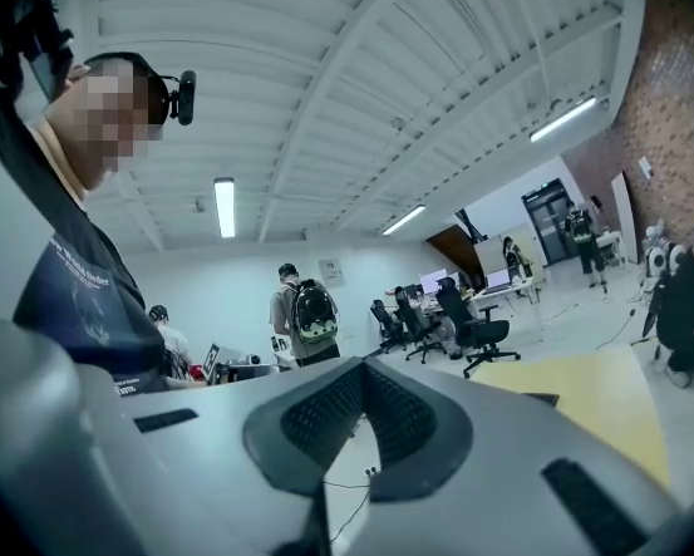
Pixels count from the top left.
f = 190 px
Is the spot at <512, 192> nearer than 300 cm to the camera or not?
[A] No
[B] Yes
[A] No
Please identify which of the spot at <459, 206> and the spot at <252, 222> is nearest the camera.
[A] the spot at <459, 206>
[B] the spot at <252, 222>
[B] the spot at <252, 222>
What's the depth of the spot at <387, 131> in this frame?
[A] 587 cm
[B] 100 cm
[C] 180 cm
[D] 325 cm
[C] 180 cm
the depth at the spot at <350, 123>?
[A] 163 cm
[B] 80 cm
[A] 163 cm
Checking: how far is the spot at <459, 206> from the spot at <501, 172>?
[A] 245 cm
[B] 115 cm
[B] 115 cm
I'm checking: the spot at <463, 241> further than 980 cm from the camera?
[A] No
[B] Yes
[A] No
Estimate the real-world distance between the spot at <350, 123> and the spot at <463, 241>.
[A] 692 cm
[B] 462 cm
[B] 462 cm
